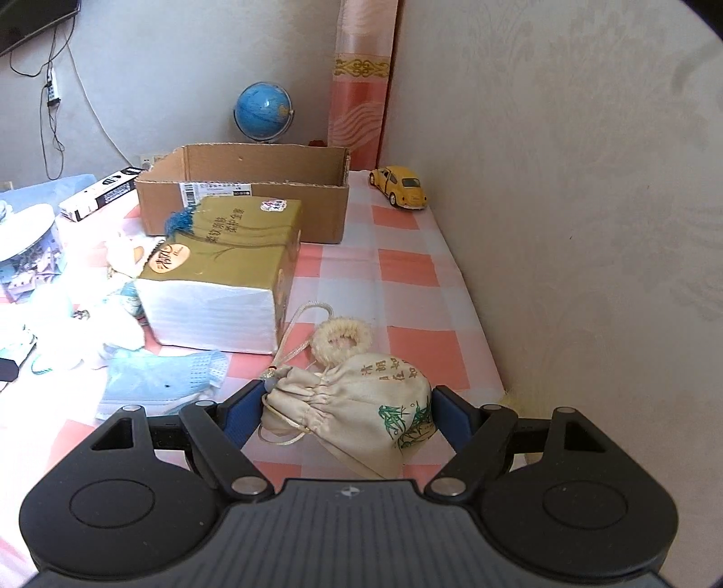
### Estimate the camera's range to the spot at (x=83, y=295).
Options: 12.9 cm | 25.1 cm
25.1 cm

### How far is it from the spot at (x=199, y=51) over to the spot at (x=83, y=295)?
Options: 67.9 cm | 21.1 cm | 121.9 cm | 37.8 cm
121.9 cm

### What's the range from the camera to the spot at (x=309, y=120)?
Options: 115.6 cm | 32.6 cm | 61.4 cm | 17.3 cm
115.6 cm

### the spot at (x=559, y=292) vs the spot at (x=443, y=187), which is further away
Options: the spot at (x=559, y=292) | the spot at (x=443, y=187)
the spot at (x=443, y=187)

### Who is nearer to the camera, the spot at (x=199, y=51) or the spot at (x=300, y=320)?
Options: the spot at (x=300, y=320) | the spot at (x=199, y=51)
the spot at (x=300, y=320)

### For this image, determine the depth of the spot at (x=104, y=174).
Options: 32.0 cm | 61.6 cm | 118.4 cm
118.4 cm

